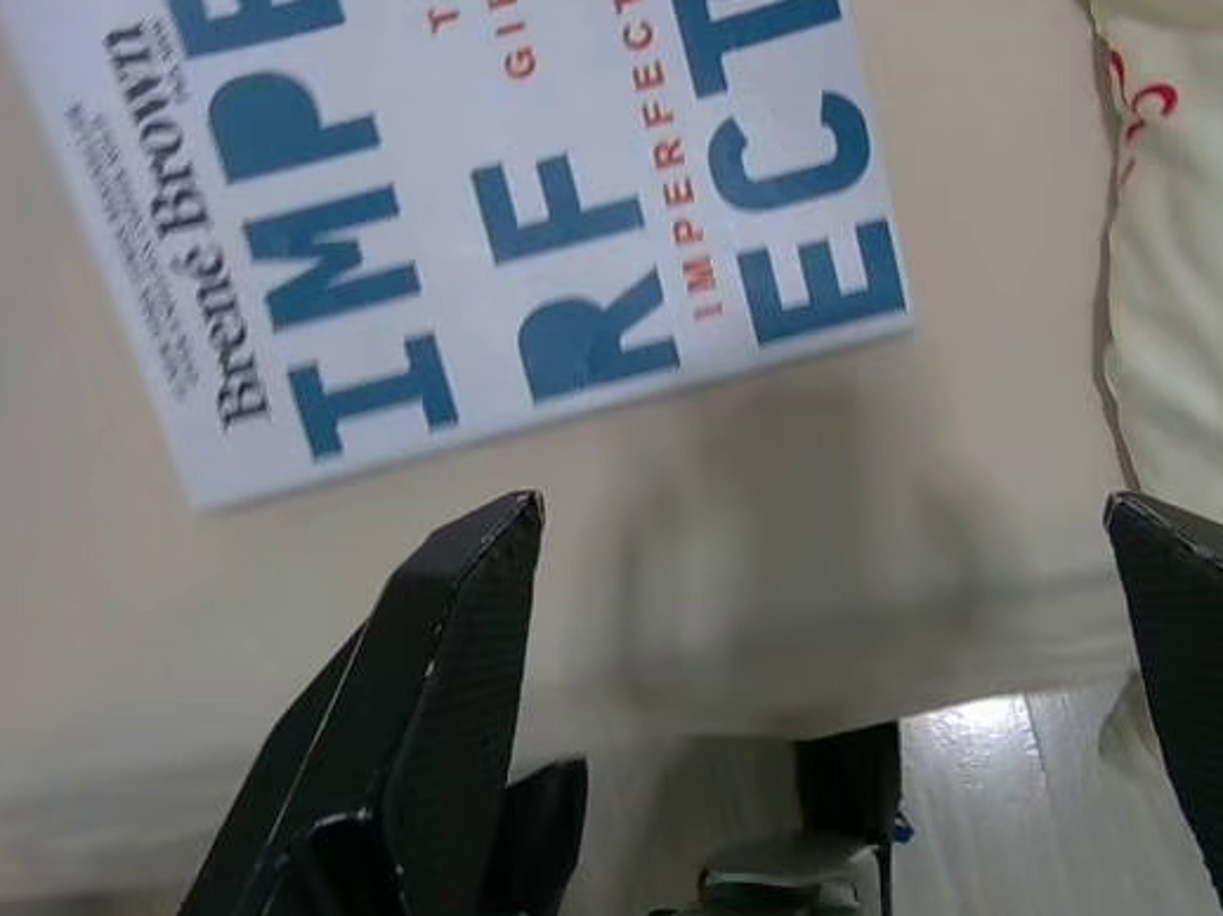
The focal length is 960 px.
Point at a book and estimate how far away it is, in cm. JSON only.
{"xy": [456, 145], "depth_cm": 27.5}
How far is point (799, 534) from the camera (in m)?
0.295
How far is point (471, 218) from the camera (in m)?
0.278
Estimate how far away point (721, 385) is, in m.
0.293
